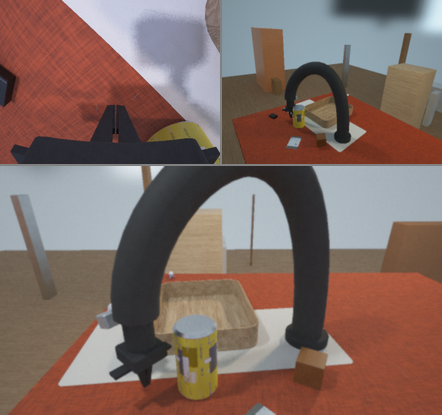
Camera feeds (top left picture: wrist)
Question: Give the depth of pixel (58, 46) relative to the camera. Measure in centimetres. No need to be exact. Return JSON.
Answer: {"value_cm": 10}

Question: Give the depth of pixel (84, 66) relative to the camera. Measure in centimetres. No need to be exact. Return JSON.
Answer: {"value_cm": 11}

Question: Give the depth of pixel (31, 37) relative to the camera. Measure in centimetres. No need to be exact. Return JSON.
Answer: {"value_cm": 10}

